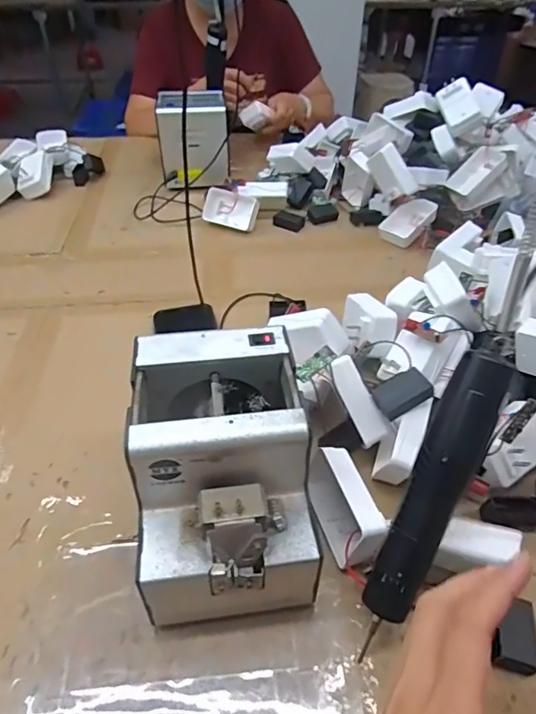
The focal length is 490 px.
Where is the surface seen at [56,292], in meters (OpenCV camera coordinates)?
(-0.295, -0.090, 0.689)

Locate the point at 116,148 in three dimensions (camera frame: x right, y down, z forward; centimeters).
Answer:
(-33.9, -46.7, 110.5)

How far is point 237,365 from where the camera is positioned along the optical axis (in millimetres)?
399

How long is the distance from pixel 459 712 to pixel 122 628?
0.256m

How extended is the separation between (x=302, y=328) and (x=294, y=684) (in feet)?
0.999

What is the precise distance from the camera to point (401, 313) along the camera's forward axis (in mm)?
546

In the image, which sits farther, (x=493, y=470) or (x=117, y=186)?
(x=117, y=186)

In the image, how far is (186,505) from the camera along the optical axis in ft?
1.174

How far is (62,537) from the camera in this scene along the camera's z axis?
16.78 inches

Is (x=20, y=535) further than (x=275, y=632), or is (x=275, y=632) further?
(x=20, y=535)

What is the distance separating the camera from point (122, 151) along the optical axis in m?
1.091

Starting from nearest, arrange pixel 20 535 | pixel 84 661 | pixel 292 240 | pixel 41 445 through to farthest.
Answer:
pixel 84 661 → pixel 20 535 → pixel 41 445 → pixel 292 240

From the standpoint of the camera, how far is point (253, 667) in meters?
0.356

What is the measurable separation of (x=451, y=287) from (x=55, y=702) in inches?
19.46

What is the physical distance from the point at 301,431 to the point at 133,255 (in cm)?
53.3

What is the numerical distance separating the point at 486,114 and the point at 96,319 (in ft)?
2.444

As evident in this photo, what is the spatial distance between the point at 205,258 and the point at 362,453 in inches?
17.02

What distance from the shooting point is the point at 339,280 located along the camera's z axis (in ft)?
2.463

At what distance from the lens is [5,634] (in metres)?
0.368

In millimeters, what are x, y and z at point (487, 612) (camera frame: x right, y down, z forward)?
(102, 118, 228)

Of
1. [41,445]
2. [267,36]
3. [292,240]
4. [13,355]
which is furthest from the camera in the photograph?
[267,36]

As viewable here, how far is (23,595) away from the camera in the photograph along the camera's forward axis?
0.389 meters
